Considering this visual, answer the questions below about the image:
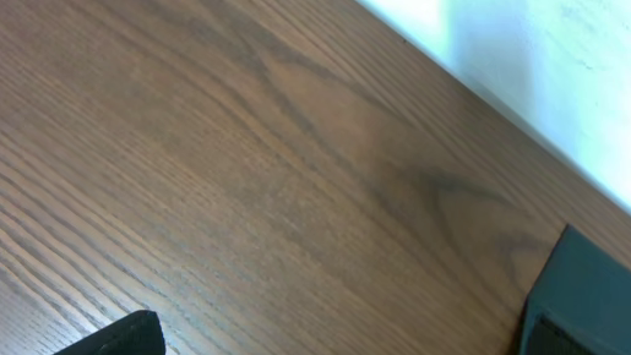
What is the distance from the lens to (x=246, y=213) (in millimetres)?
321

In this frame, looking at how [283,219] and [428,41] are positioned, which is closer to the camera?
[283,219]

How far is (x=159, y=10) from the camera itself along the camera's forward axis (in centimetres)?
34.7

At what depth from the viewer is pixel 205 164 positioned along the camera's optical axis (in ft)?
1.06

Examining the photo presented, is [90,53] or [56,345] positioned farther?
[90,53]

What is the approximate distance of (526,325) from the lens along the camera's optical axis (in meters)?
0.33

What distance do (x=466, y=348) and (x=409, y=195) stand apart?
0.14 metres

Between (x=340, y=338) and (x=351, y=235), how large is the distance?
0.08m

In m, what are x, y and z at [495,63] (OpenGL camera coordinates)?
(0.160, 0.102, -0.347)

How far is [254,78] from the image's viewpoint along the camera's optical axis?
344mm

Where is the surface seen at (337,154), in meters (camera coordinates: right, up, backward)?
(0.019, 0.019, -0.339)

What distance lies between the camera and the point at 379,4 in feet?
1.22

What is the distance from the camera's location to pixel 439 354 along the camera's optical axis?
0.31 metres

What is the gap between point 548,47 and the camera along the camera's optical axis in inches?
12.04

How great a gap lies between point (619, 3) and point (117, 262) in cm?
39.5

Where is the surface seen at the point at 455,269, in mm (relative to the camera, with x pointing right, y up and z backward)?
(120, -79, -330)

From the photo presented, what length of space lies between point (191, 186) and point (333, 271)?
0.431 ft

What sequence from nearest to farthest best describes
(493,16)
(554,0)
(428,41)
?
(554,0), (493,16), (428,41)

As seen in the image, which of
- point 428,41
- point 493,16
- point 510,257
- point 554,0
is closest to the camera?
point 554,0

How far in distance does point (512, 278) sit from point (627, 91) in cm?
17.4

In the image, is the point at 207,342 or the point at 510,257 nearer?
the point at 207,342

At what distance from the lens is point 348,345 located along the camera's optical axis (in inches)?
12.13

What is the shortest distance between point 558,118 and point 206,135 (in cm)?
31.0
